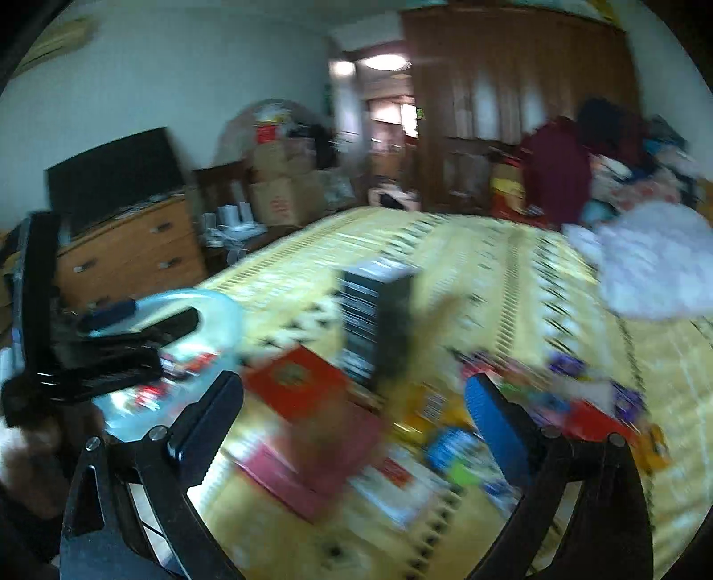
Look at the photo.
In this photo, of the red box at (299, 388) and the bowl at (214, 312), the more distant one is the bowl.
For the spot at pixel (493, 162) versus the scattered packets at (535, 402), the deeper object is the spot at pixel (493, 162).
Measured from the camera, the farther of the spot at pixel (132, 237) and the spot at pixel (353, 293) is the spot at pixel (132, 237).
